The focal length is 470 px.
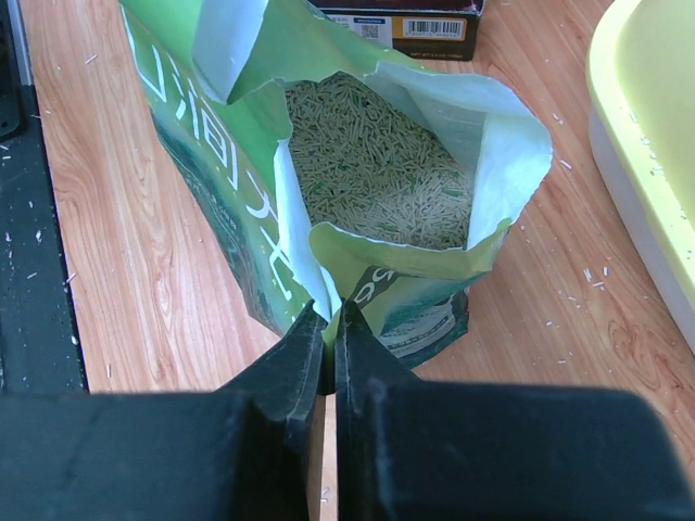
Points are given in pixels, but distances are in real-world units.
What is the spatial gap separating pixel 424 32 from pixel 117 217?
0.281 m

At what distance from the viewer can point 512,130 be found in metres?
0.112

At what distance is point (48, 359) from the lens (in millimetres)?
348

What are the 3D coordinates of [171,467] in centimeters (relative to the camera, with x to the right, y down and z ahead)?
(-1.2, 1.4, 3.1)

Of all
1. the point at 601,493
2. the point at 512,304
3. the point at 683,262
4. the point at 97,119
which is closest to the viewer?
the point at 601,493

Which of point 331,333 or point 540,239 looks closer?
point 331,333

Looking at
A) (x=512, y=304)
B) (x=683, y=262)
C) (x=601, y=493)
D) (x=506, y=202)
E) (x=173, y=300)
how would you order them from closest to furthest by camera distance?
(x=601, y=493)
(x=506, y=202)
(x=683, y=262)
(x=512, y=304)
(x=173, y=300)

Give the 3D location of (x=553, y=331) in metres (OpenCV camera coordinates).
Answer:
(0.132, 0.046, 0.305)

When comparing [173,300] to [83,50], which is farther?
[83,50]

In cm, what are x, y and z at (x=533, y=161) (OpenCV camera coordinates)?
(4.3, -2.3, 11.0)

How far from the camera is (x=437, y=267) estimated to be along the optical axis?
0.121 m

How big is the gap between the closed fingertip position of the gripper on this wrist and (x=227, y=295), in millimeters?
209

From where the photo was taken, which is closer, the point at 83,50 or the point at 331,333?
the point at 331,333

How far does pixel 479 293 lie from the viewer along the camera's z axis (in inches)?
12.51

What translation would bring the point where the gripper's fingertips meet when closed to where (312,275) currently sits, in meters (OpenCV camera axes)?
(0.003, -0.014, -0.032)

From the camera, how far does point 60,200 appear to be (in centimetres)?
38.7

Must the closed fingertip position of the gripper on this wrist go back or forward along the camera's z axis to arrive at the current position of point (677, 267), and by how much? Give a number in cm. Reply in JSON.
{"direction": "forward", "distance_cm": 8.1}

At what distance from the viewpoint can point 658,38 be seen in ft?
0.723

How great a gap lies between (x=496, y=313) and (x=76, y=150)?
0.373 meters

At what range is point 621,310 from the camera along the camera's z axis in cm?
30.3

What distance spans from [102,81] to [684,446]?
1.706 feet

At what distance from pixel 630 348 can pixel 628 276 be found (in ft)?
0.153

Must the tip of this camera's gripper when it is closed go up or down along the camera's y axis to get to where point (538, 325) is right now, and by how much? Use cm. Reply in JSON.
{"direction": "down", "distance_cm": 2.5}

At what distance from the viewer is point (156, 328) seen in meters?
0.344

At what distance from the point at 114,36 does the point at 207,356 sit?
319mm

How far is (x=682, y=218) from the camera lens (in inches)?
9.10
